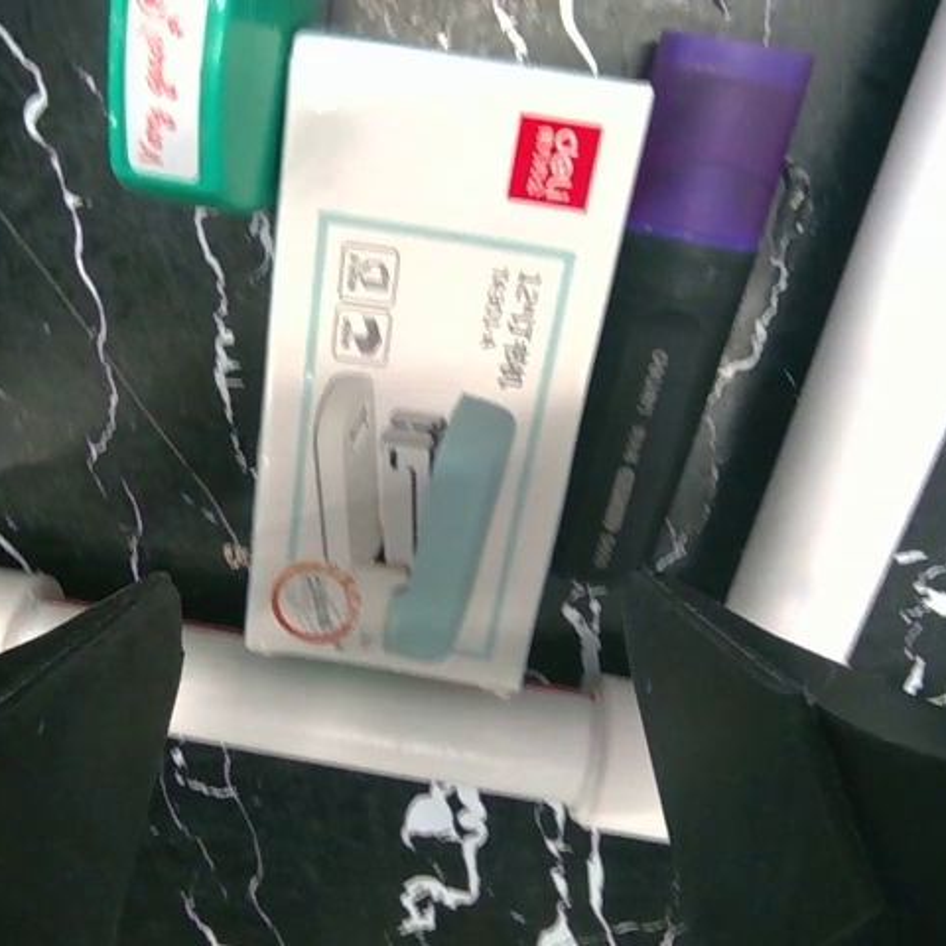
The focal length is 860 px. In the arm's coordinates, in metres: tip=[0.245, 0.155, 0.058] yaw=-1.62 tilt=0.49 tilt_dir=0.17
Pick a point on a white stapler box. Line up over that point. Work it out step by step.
White stapler box: at (438, 377)
Spot straight below the gripper: (381, 553)
Error right in the image ≈ 0.010 m
Error up in the image ≈ 0.034 m
Image right, in the arm's axes = (cos(yaw), sin(yaw)) = (cos(-1.62), sin(-1.62)) = (-0.049, -0.999)
Image up, in the arm's axes = (-sin(yaw), cos(yaw)) = (0.999, -0.049)
Move = error right · image right + error up · image up = 0.010 · (-0.049, -0.999) + 0.034 · (0.999, -0.049) = (0.033, -0.012) m
Target = tip + move = (0.245, 0.155) + (0.033, -0.012) = (0.278, 0.143) m
Distance to move = √(0.033² + (-0.012)²) = 0.035 m
Already lined up (within 0.02 m)? 0.035 ≥ 0.02, so no
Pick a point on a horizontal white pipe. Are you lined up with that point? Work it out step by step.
Horizontal white pipe: at (408, 728)
Spot straight below the gripper: (381, 553)
Error right in the image ≈ 0.003 m
Error up in the image ≈ -0.047 m
Image right, in the arm's axes = (cos(yaw), sin(yaw)) = (cos(-1.62), sin(-1.62)) = (-0.049, -0.999)
Image up, in the arm's axes = (-sin(yaw), cos(yaw)) = (0.999, -0.049)
Move = error right · image right + error up · image up = 0.003 · (-0.049, -0.999) + (-0.047) · (0.999, -0.049) = (-0.047, -0.001) m
Target = tip + move = (0.245, 0.155) + (-0.047, -0.001) = (0.198, 0.154) m
Distance to move = √((-0.047)² + (-0.001)²) = 0.047 m
Lined up (within 0.02 m)? 0.047 ≥ 0.02, so no
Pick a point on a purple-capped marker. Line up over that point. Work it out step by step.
Purple-capped marker: at (684, 296)
Spot straight below the gripper: (381, 553)
Error right in the image ≈ 0.053 m
Error up in the image ≈ 0.046 m
Image right, in the arm's axes = (cos(yaw), sin(yaw)) = (cos(-1.62), sin(-1.62)) = (-0.049, -0.999)
Image up, in the arm's axes = (-sin(yaw), cos(yaw)) = (0.999, -0.049)
Move = error right · image right + error up · image up = 0.053 · (-0.049, -0.999) + 0.046 · (0.999, -0.049) = (0.043, -0.055) m
Target = tip + move = (0.245, 0.155) + (0.043, -0.055) = (0.288, 0.100) m
Distance to move = √(0.043² + (-0.055)²) = 0.070 m
Already lined up (within 0.02 m)? 0.070 ≥ 0.02, so no
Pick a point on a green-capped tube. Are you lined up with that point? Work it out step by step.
Green-capped tube: at (200, 101)
Spot straight below the gripper: (381, 553)
Error right in the image ≈ -0.020 m
Error up in the image ≈ 0.076 m
Image right, in the arm's axes = (cos(yaw), sin(yaw)) = (cos(-1.62), sin(-1.62)) = (-0.049, -0.999)
Image up, in the arm's axes = (-sin(yaw), cos(yaw)) = (0.999, -0.049)
Move = error right · image right + error up · image up = -0.020 · (-0.049, -0.999) + 0.076 · (0.999, -0.049) = (0.077, 0.016) m
Target = tip + move = (0.245, 0.155) + (0.077, 0.016) = (0.322, 0.171) m
Distance to move = √(0.077² + 0.016²) = 0.079 m
Lined up (within 0.02 m)? 0.079 ≥ 0.02, so no
